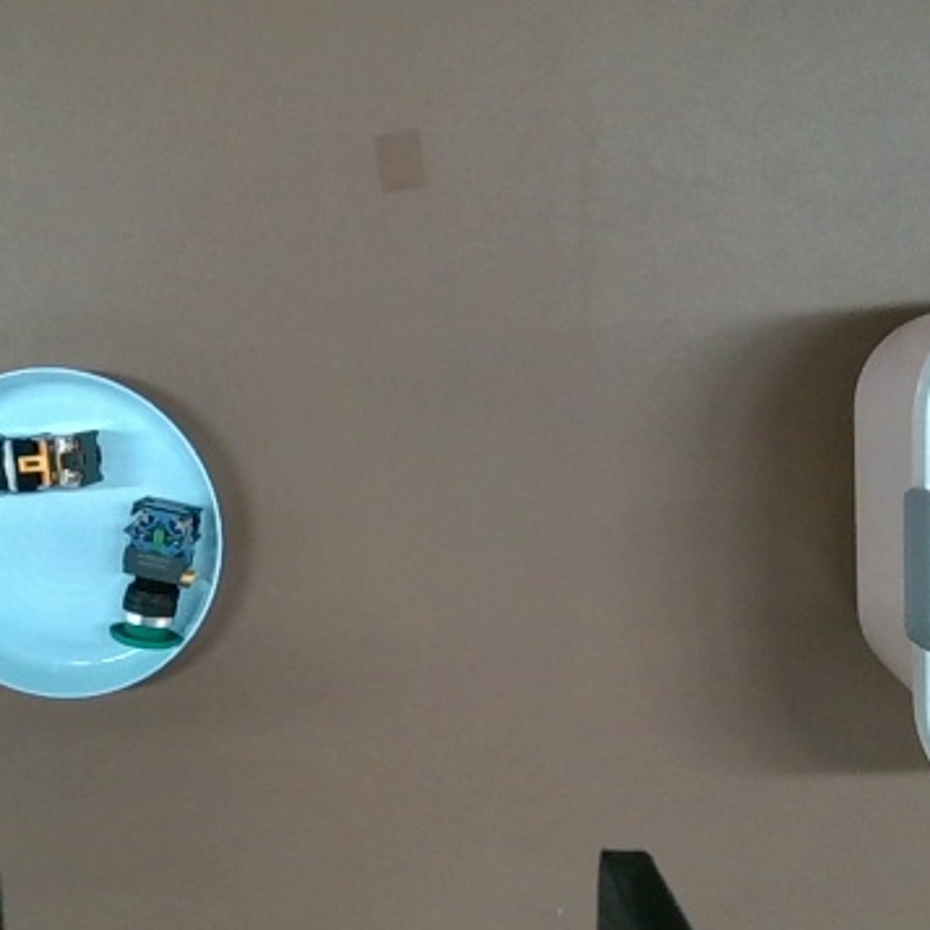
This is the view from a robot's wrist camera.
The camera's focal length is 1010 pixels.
If one sentence says the green switch at (155,566) is not left of centre and another says the green switch at (155,566) is not right of centre, which sentence is correct, the second or the first?
Answer: the second
If I poke the green switch at (155,566) on its left side, will it slide toward the centre of the photo?
Answer: yes
To get closer to the orange switch at (32,459), which way should the gripper slide sideways in the camera's view, left or right?
Answer: left
